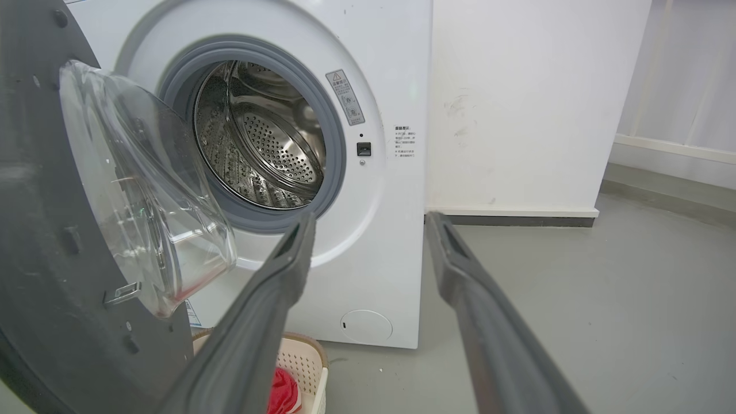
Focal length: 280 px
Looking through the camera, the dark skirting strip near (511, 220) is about 109.0 centimeters away.
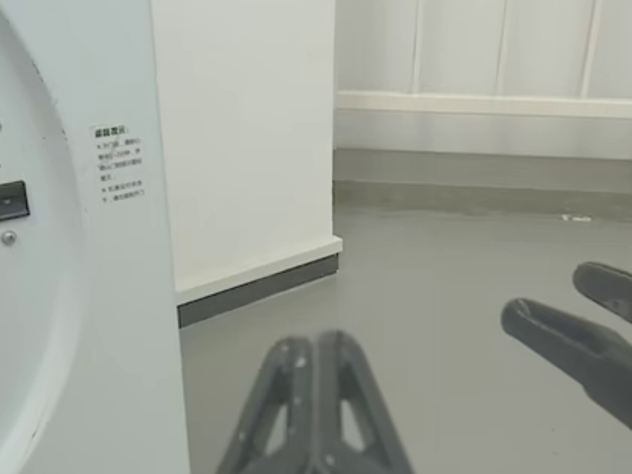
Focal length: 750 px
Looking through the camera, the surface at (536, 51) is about 183.4 centimeters away.
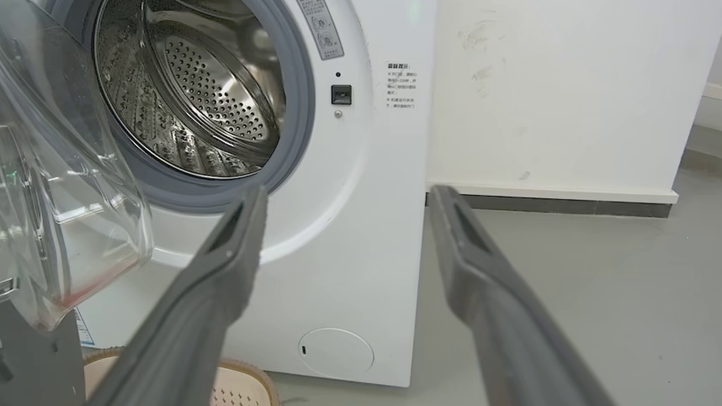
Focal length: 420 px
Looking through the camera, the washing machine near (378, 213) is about 50.3 centimeters away.
